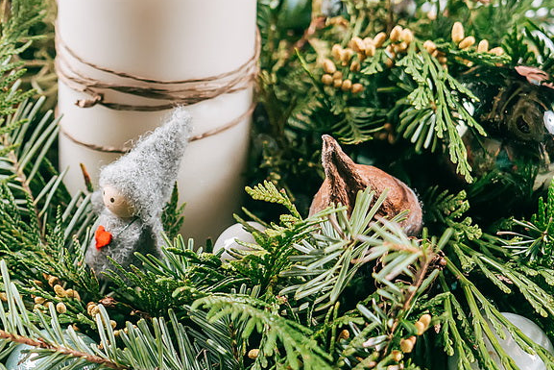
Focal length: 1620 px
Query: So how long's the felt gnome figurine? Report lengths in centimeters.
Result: 6.2 centimetres
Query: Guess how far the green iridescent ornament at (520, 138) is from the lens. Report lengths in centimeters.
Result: 55.3 centimetres
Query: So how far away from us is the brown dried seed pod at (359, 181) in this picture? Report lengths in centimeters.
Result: 52.5 centimetres
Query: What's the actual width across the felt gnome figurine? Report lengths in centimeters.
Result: 2.4 centimetres
